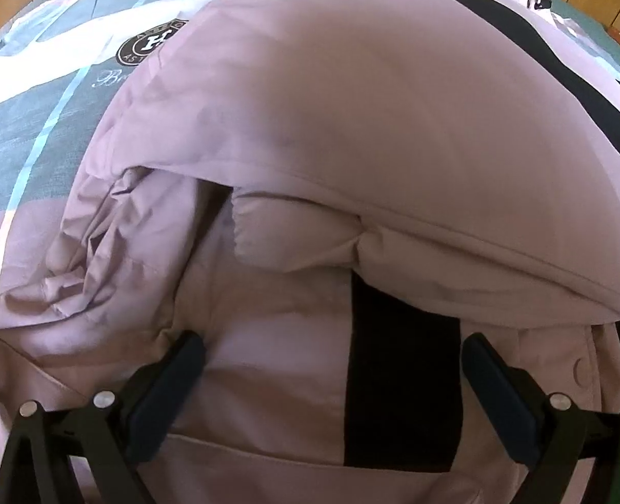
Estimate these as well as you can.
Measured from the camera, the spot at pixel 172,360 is 3 inches away.
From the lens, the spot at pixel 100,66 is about 8 inches away.
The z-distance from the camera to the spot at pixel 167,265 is 4 inches.
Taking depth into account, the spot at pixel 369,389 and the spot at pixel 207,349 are 2 inches apart.
